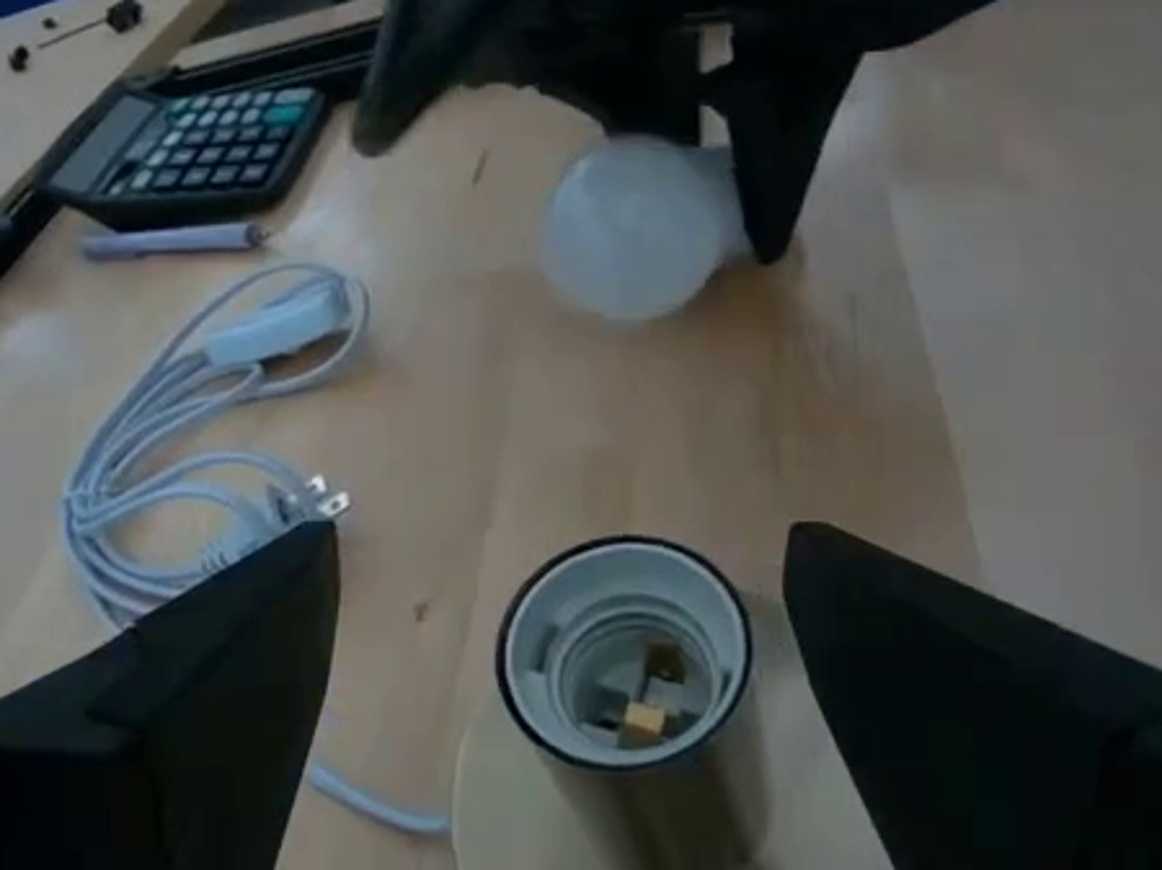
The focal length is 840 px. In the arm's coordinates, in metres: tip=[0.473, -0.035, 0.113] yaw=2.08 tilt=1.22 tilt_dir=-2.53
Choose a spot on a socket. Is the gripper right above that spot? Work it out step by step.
Socket: at (626, 657)
Where the gripper would land: (596, 665)
Gap right in the picture ≈ 0.005 m
Gap up in the picture ≈ 0.003 m
Picture right, in the arm's axes = (cos(yaw), sin(yaw)) = (cos(2.08), sin(2.08)) = (-0.487, 0.873)
Picture up, in the arm's axes = (-sin(yaw), cos(yaw)) = (-0.873, -0.487)
Move = gap right × picture right + gap up × picture up = 0.005 × (-0.487, 0.873) + 0.003 × (-0.873, -0.487) = (-0.005, 0.003) m
Target = tip + move = (0.473, -0.035) + (-0.005, 0.003) = (0.468, -0.032) m
Length of the move = √((-0.005)² + 0.003²) = 0.006 m
Lined up (within 0.02 m)? 0.006 < 0.02, so yes
